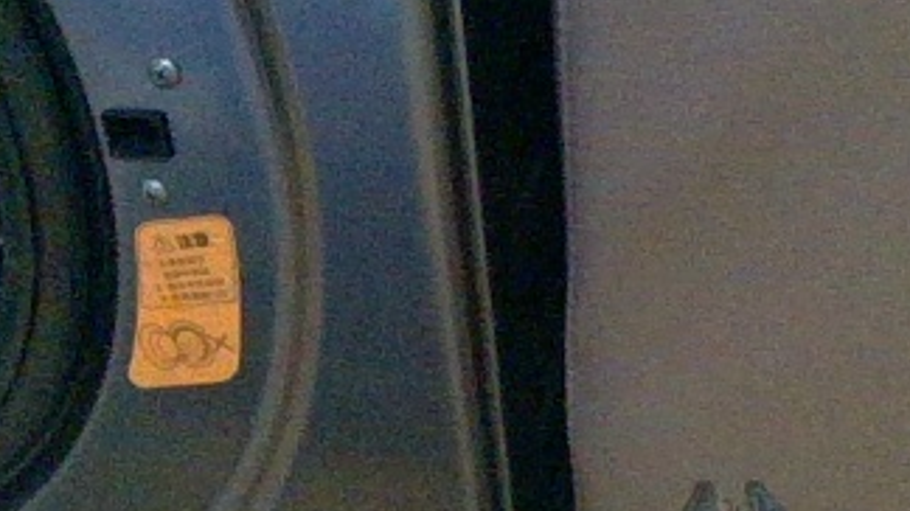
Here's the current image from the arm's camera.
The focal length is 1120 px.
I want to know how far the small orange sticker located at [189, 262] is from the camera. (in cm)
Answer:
33.9 cm
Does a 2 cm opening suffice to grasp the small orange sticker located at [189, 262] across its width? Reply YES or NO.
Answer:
NO
